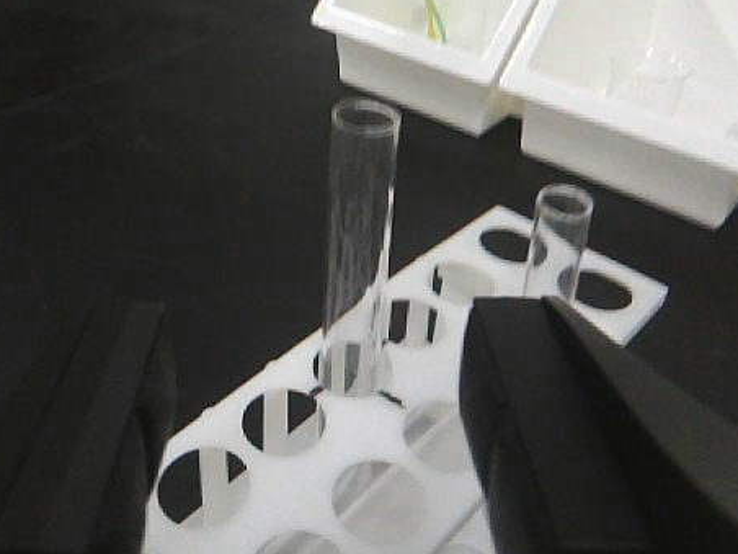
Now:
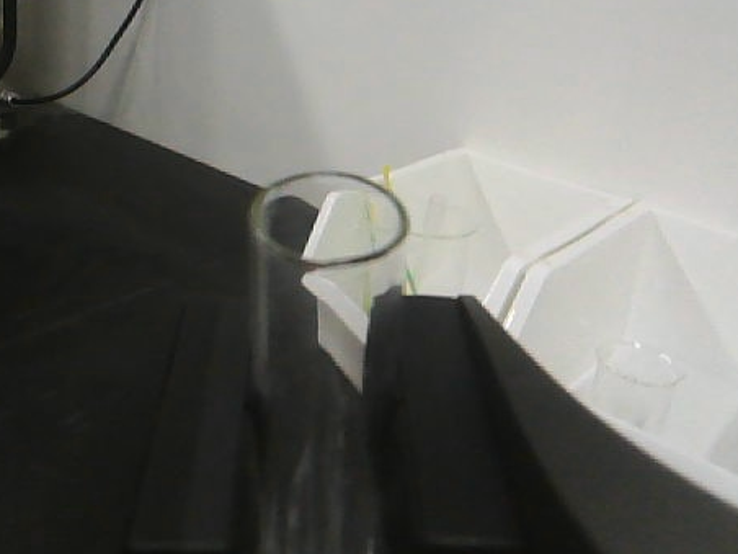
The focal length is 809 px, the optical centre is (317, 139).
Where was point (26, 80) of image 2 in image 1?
out of view
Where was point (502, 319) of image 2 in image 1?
[519, 29]
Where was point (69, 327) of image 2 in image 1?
[122, 80]
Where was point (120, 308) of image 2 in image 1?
[166, 64]
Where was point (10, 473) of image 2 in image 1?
[89, 184]
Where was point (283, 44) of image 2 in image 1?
out of view
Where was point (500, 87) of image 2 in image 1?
out of view
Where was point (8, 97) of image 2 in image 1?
out of view
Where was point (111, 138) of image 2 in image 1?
out of view
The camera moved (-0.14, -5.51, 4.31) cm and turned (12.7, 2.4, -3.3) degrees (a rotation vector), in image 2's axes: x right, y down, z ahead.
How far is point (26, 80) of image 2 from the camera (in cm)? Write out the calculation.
Match in image 1: out of view, so can't triangulate
Estimated depth ~ 103.1 cm
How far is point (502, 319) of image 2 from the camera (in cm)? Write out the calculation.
Match in image 1: (519, 29)
Lens distortion: small
Without the rotation = (519, 29) rotated by (-12.7, -2.4, 3.3) degrees = (483, 220)
Parallax in y = 220 - 319 = -99 px
Pixels from centre = 220 - 139 = 81 px
Depth = (focal length * move down - pixels from centre * move ahead) / parallax = (809 * (-5.51) - 81 * 4.31) / (-99) = (-4457.59 - 349.11) / (-99) = -4806.7 / (-99) = 48.6 cm
